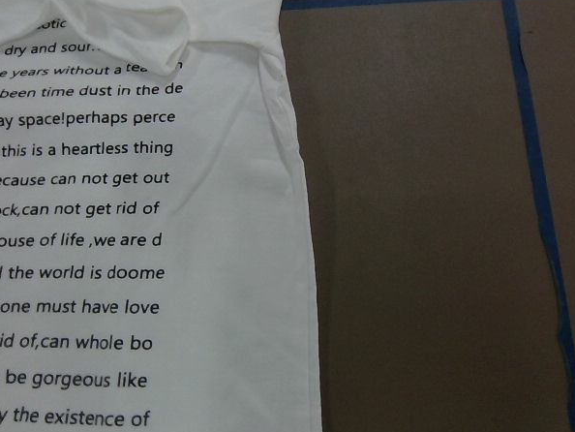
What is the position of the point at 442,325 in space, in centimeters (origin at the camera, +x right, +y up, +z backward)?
(9.7, -6.8, -27.7)

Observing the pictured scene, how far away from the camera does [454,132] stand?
1.022 feet

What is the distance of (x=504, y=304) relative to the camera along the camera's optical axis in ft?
0.91

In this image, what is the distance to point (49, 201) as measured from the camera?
31.5 centimetres

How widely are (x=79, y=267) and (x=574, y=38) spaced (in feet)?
1.27

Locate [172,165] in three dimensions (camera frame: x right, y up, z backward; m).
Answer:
(-0.081, 0.036, -0.317)

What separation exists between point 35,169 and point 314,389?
0.25 meters

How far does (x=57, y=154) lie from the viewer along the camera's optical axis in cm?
32.5

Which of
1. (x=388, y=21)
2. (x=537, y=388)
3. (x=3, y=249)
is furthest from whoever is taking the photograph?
(x=388, y=21)

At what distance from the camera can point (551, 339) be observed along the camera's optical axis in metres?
0.27

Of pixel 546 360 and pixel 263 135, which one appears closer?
pixel 546 360

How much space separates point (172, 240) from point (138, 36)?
16.5 cm

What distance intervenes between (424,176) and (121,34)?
25.2cm

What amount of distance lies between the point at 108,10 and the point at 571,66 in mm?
350

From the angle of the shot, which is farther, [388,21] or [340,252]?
[388,21]

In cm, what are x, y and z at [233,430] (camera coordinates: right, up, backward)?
(-3.2, -12.9, -26.8)

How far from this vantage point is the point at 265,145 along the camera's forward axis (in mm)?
315

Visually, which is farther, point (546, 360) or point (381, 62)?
point (381, 62)

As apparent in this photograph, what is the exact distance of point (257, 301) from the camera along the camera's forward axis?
11.32 inches

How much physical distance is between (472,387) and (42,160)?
327mm

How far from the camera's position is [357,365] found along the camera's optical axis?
0.27 m

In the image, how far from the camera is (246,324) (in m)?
0.28

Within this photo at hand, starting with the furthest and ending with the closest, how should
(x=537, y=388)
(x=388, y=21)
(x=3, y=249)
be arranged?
(x=388, y=21) → (x=3, y=249) → (x=537, y=388)
